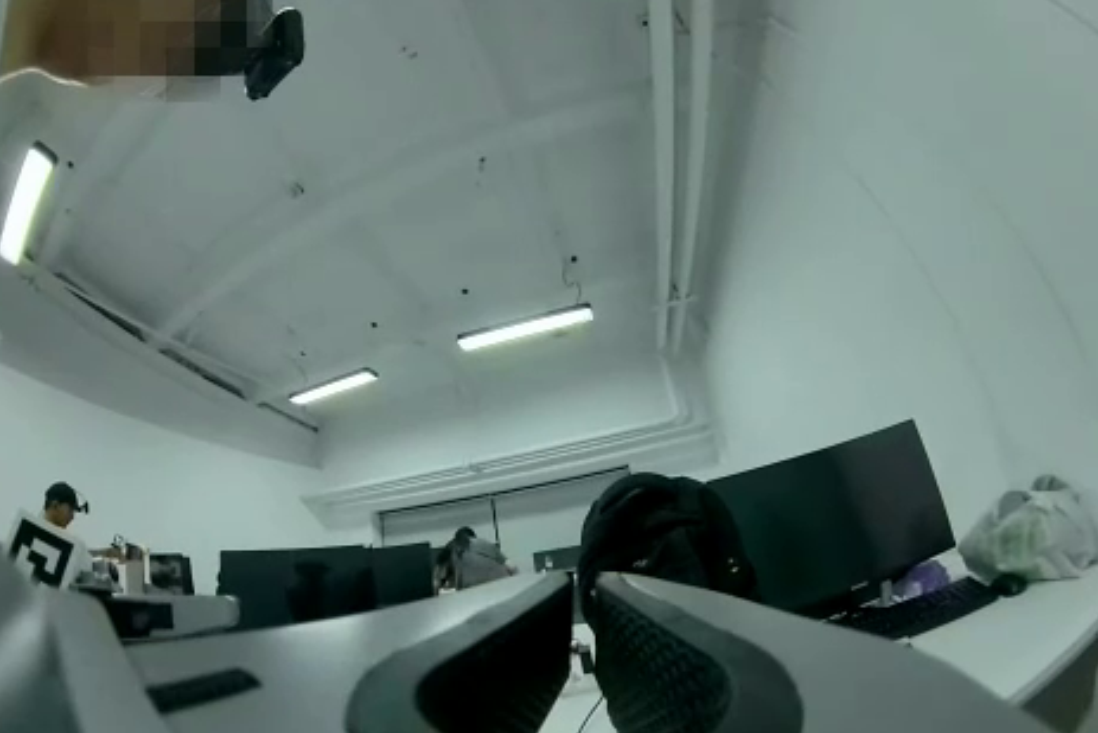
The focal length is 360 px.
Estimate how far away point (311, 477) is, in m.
4.287
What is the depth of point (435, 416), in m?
4.153
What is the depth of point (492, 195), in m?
2.258
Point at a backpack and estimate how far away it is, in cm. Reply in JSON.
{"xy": [655, 527], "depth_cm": 63.8}
